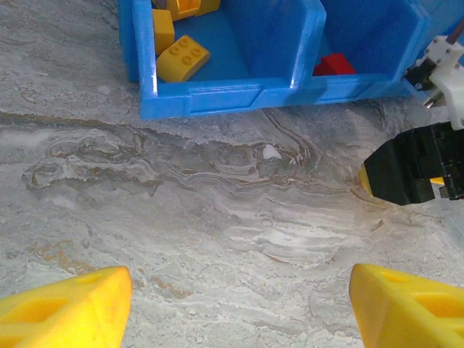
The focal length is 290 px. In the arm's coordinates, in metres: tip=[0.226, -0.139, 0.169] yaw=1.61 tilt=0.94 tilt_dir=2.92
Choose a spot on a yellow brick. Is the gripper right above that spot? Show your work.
Yellow brick: at (181, 61)
Spot straight below the gripper: (172, 298)
Error right in the image ~ -0.018 m, ignoring height (the point only appears right of the landing spot because of the viewpoint)
Error up in the image ~ 0.222 m
Image right, in the arm's axes = (cos(yaw), sin(yaw)) = (cos(1.61), sin(1.61)) = (-0.039, 0.999)
Image up, in the arm's axes = (-sin(yaw), cos(yaw)) = (-0.999, -0.039)
Move = error right * image right + error up * image up = -0.018 * (-0.039, 0.999) + 0.222 * (-0.999, -0.039) = (-0.221, -0.027) m
Goal = tip + move = (0.226, -0.139) + (-0.221, -0.027) = (0.005, -0.166) m
Length of the move = sqrt((-0.221)**2 + (-0.027)**2) = 0.223 m
Lined up (within 0.02 m)? 0.223 >= 0.02, so no
